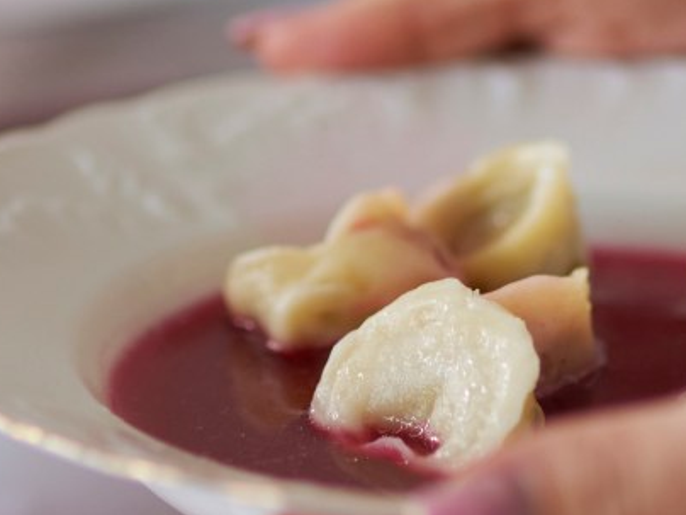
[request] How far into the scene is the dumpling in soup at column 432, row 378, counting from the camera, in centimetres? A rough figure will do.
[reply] The dumpling in soup at column 432, row 378 sits 51 centimetres from the camera.
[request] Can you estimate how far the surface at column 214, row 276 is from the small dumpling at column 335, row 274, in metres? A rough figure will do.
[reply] The segment joining the small dumpling at column 335, row 274 and the surface at column 214, row 276 has a length of 0.03 metres.
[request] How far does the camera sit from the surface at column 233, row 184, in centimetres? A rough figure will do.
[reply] From the lens, the surface at column 233, row 184 is about 59 centimetres away.
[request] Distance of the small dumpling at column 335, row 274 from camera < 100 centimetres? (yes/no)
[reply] Yes
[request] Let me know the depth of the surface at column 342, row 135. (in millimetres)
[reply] Seen from the camera, the surface at column 342, row 135 lies at a depth of 615 millimetres.
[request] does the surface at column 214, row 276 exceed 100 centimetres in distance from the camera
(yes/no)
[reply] No
